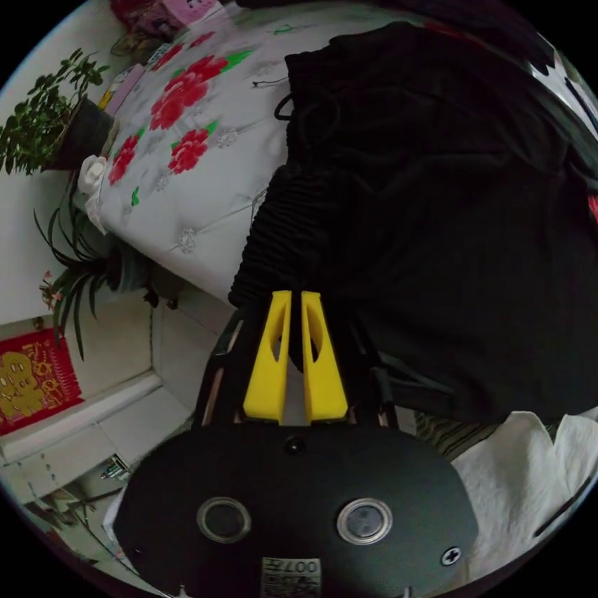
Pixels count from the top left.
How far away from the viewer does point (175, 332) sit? approx. 54.3 inches
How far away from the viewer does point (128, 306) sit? approx. 48.6 inches
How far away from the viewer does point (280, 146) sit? approx. 7.0 inches
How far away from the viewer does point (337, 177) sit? approx. 5.7 inches
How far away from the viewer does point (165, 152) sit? approx. 8.8 inches
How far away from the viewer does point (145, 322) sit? approx. 57.0 inches
